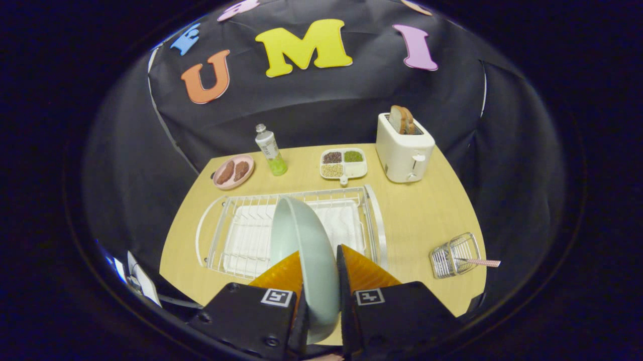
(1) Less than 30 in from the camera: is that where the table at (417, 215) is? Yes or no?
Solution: Yes.
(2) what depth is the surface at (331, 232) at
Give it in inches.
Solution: 14.9 in.
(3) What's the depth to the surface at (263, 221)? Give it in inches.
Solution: 16.5 in.
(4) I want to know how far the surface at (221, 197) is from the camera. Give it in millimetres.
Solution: 512 mm.
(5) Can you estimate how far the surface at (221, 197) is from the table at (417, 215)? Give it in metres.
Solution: 0.650 m.
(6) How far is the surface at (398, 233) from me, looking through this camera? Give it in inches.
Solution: 14.0 in.
